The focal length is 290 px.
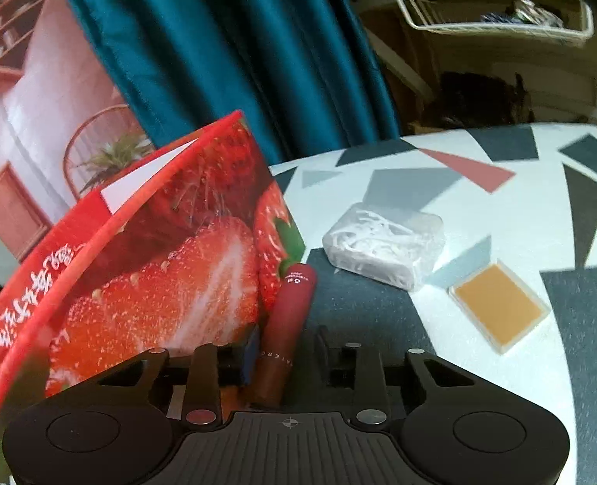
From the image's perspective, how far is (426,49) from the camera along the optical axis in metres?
0.766

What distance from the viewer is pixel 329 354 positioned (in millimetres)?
96

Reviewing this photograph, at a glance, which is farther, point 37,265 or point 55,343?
point 37,265

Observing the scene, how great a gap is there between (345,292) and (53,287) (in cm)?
17.8

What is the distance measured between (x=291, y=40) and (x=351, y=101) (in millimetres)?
187

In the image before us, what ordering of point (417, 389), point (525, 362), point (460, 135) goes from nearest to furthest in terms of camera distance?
1. point (417, 389)
2. point (525, 362)
3. point (460, 135)

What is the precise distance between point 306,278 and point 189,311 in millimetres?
94

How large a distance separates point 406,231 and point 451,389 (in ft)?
0.486

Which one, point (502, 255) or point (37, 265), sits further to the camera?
point (37, 265)

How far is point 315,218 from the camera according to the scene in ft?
0.972

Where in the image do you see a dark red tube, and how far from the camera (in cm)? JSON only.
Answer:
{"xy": [293, 311], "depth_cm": 18.4}

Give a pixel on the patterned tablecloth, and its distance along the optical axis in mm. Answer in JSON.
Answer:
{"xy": [475, 156], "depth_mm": 280}

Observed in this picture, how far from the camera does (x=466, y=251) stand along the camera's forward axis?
0.616ft

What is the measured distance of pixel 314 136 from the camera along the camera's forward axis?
0.472 m

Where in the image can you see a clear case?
(498, 306)

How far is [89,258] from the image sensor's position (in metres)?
0.087

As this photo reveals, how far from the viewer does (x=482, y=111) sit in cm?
60.2

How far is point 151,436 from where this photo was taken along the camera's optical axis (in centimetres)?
4.3

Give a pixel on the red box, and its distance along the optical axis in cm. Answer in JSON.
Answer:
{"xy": [164, 256], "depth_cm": 12.1}

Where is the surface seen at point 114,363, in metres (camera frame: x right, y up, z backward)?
(-0.071, -0.045, -0.088)

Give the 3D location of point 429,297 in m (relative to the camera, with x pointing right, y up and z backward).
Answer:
(0.085, -0.035, -0.173)
